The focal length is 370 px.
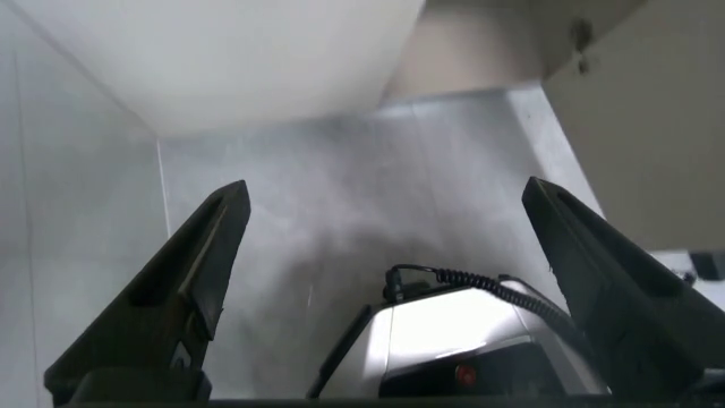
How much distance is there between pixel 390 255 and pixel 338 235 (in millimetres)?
117

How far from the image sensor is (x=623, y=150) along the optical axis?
66.8 cm

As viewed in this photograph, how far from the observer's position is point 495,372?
1.754 ft

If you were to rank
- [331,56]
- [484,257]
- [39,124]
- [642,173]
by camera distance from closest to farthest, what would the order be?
[39,124] < [331,56] < [642,173] < [484,257]

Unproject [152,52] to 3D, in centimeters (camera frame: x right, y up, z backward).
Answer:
(-22.7, 17.1, -40.2)

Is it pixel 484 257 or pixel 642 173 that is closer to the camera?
pixel 642 173

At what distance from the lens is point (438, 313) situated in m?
0.533

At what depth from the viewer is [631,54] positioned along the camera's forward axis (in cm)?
60.1

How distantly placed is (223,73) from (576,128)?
0.669m

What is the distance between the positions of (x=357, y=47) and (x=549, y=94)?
504 mm

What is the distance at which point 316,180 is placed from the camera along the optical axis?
0.774 metres

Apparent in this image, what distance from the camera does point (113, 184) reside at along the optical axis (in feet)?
1.749

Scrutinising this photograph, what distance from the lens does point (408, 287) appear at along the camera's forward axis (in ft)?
1.864

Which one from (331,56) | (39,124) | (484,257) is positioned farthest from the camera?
(484,257)

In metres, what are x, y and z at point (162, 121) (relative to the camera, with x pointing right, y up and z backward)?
(-0.301, 0.133, -0.562)

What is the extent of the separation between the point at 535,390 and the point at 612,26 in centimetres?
60.1

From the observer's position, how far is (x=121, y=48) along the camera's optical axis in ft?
1.267

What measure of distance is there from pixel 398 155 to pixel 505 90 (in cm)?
29.2

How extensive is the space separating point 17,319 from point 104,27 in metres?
0.280

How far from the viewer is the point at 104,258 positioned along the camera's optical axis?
1.606ft

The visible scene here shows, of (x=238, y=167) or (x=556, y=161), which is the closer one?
(x=238, y=167)

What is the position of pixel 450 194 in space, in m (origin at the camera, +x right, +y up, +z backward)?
(0.200, 0.033, -0.828)
